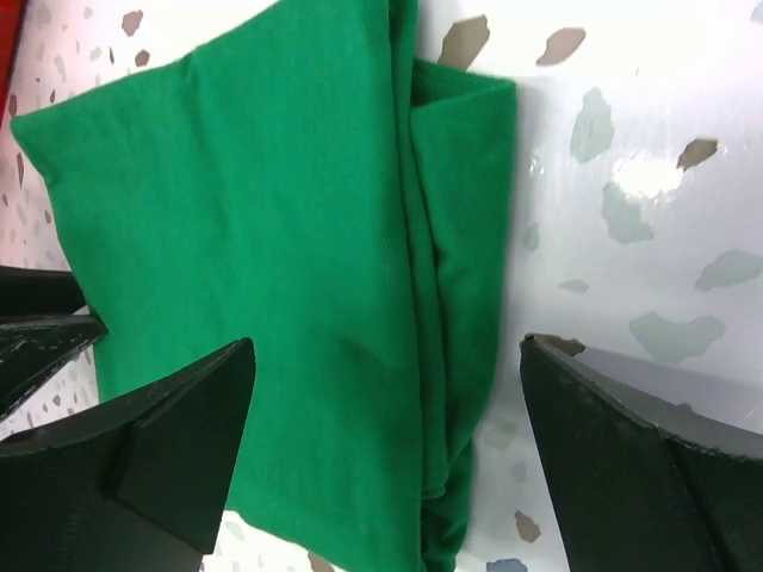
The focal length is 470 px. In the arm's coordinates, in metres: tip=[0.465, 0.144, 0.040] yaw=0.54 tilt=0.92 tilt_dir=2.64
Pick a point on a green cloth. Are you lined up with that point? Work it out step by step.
Green cloth: at (292, 187)
Where the gripper would land, going straight down: (388, 349)
Offset right in the image ≈ -0.043 m
Offset up in the image ≈ 0.054 m
Image right, in the arm's axes = (cos(yaw), sin(yaw)) = (cos(0.54), sin(0.54)) = (0.858, 0.514)
Image up, in the arm's axes = (-sin(yaw), cos(yaw)) = (-0.514, 0.858)
Move = offset right × image right + offset up × image up = -0.043 × (0.858, 0.514) + 0.054 × (-0.514, 0.858) = (-0.065, 0.024) m
Goal = tip + move = (0.465, 0.144) + (-0.065, 0.024) = (0.400, 0.168) m
Length of the move = √((-0.065)² + 0.024²) = 0.069 m
Lined up (within 0.02 m)? 0.069 ≥ 0.02, so no
